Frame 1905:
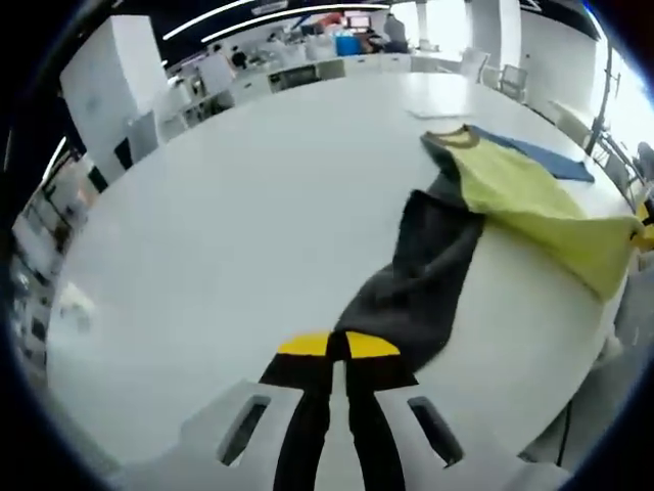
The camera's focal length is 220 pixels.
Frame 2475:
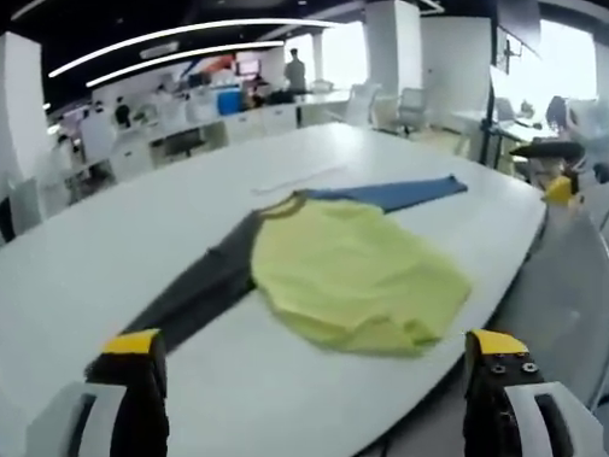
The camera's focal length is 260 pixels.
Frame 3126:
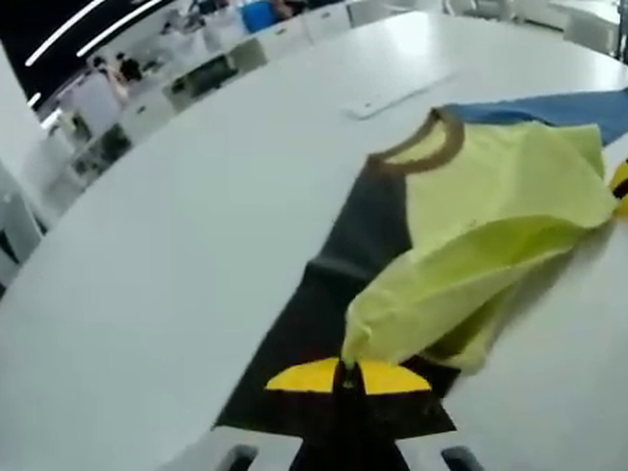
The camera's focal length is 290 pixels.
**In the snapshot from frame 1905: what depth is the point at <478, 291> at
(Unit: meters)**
About 0.179 m.

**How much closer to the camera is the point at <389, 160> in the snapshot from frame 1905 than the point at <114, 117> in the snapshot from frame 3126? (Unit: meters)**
1.330 m.

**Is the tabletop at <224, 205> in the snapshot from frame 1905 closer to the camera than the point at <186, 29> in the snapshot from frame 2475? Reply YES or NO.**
YES.

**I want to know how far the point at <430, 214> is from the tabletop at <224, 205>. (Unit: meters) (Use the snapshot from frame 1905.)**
About 0.302 m.

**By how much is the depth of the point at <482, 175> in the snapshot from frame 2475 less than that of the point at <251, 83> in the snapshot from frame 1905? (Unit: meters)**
0.937 m.

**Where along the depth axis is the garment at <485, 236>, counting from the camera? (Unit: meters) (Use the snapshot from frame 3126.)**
About 0.152 m.

